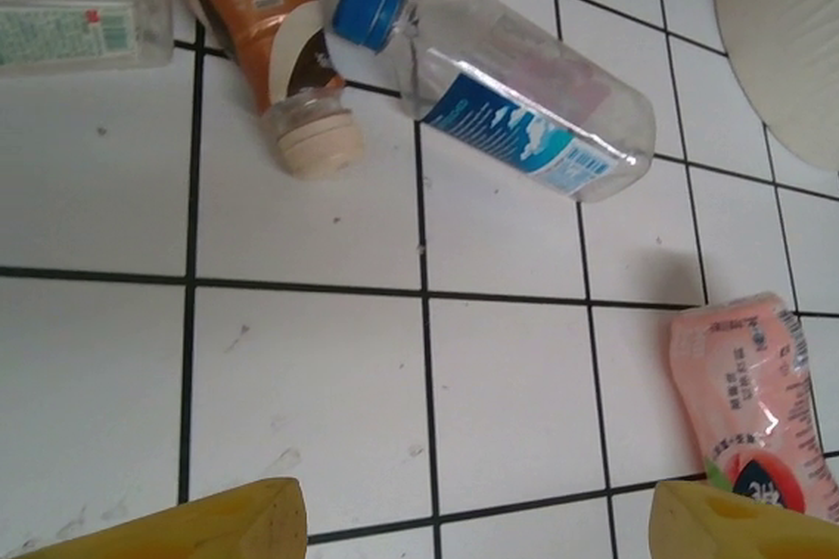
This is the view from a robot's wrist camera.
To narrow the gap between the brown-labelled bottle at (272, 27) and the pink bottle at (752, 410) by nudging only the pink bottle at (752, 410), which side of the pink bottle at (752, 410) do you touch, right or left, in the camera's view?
right

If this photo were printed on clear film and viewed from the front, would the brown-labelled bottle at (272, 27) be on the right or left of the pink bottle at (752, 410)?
left

